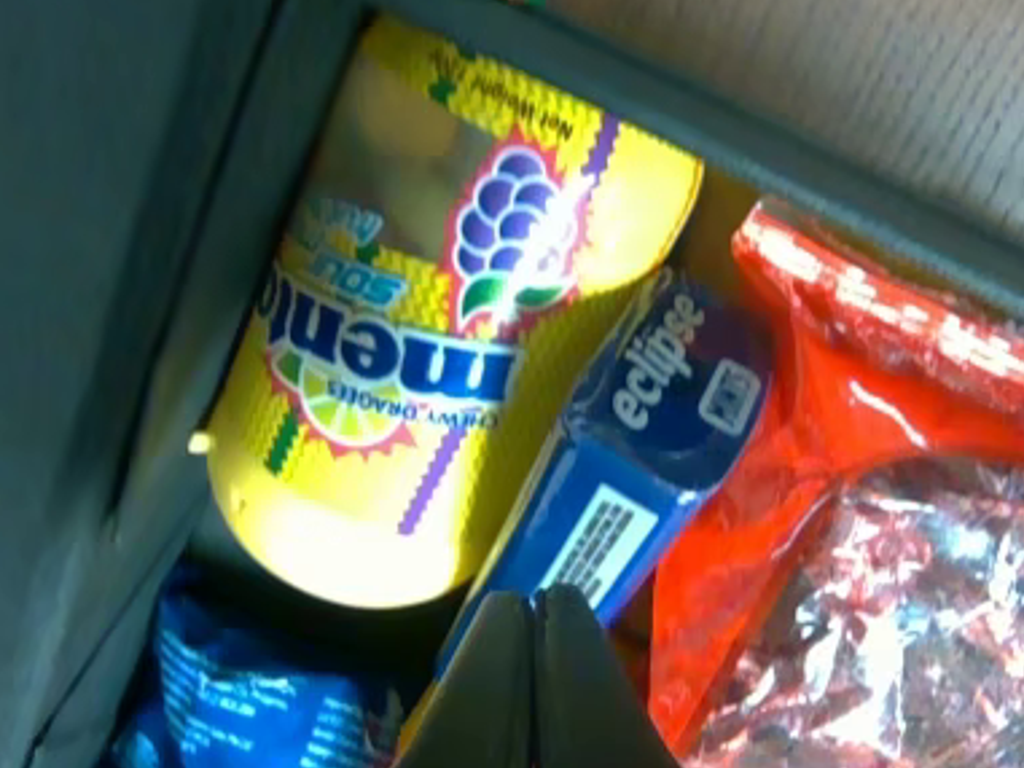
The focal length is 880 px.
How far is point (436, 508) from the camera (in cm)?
13.5
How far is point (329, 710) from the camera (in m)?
0.18
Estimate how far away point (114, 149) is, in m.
0.10
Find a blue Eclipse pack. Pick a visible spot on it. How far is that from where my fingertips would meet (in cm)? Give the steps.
Where the fingertips would meet: pixel (520, 654), depth ≈ 9.5 cm
Blue Eclipse pack: pixel (627, 460), depth ≈ 12.3 cm
Forward = object depth − fingertip depth = 12.3 − 9.5 = 2.8 cm
Right of the fingertips ≈ 1.5 cm
Down from the fingertips ≈ -1.7 cm
Distance = √(forward² + right² + down²) = √(2.8² + 1.5² + (-1.7)²) = 3.6 cm
